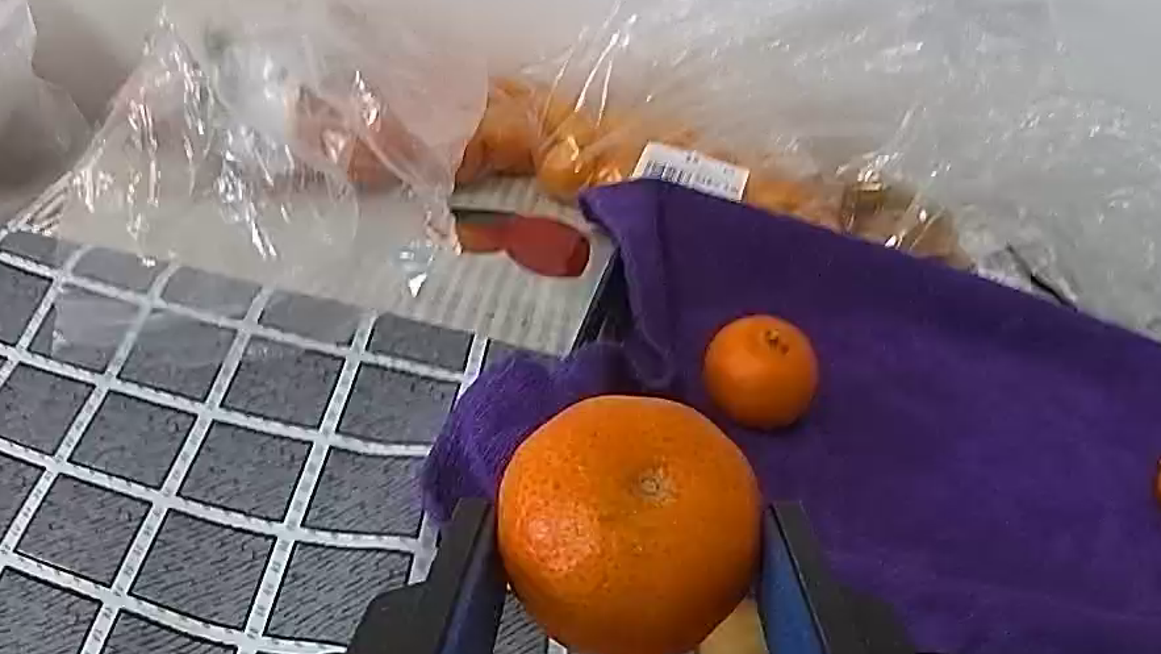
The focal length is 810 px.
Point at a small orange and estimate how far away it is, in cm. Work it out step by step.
Location: (761, 361)
Endpoints: (702, 371), (818, 371)
Size in pixels = 818 - 702 = 116 px
Real size: about 4.2 cm
Distance from the camera = focal length * real size / size in pixels = 810 * 4.2 / 116 = 29.3 cm
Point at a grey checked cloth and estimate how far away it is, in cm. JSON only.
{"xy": [1, 528], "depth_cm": 18.2}
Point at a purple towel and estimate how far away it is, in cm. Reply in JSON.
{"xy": [973, 457], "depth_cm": 30.8}
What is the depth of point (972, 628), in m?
0.208
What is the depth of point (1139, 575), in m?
0.265
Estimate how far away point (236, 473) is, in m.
0.228
